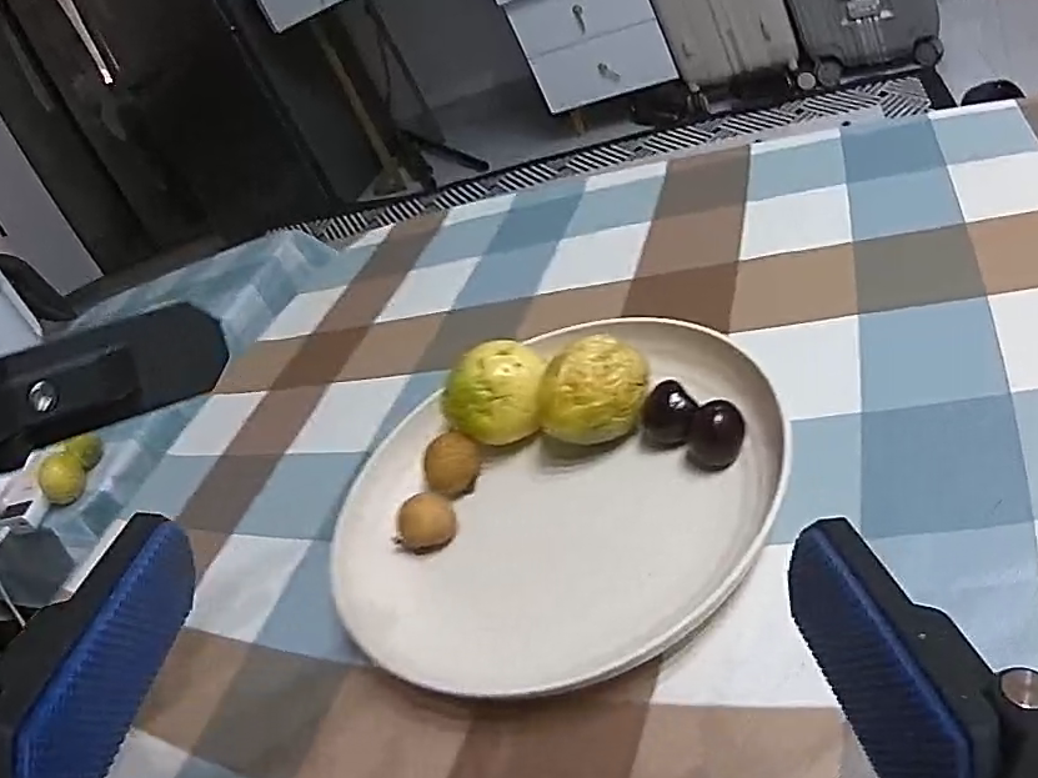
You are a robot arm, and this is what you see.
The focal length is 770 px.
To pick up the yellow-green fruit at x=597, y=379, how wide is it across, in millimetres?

That'd be about 45 mm.

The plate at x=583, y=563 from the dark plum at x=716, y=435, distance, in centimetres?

Around 7.6 cm, point to point.

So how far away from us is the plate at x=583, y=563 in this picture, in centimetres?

The depth is 30.3 cm.

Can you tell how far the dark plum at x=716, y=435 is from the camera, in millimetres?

I'd say 305 mm.

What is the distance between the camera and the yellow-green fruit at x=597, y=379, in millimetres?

Maybe 330 mm.

